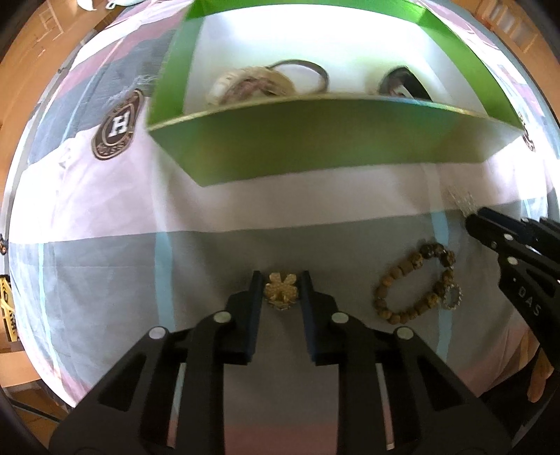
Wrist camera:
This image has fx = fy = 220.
Which of the two, the spot at (271, 116) or the spot at (177, 203), is further from the camera?
the spot at (177, 203)

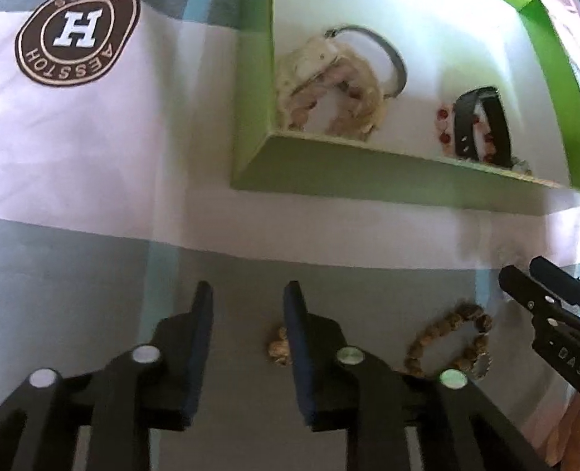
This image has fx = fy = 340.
Which of the two, the spot at (132, 116) or the spot at (447, 270), is further from the camera?
the spot at (447, 270)

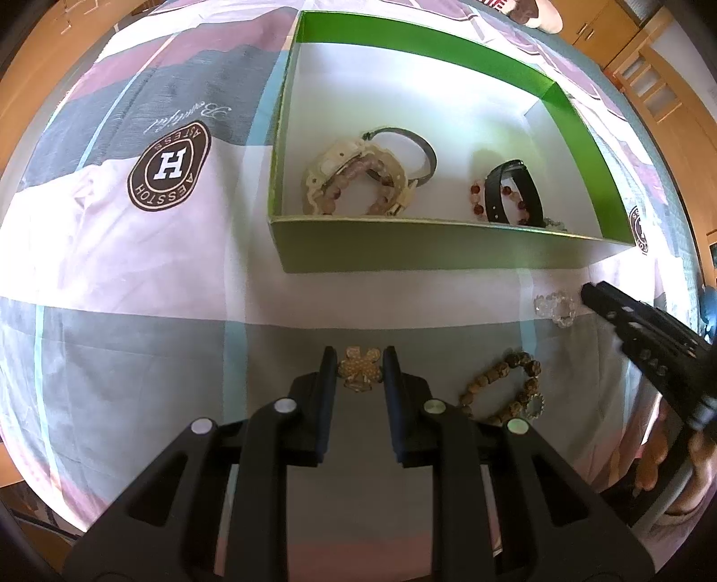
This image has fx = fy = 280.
Which of the two, the spot at (529, 170) or the spot at (274, 266), is further from the camera?
the spot at (529, 170)

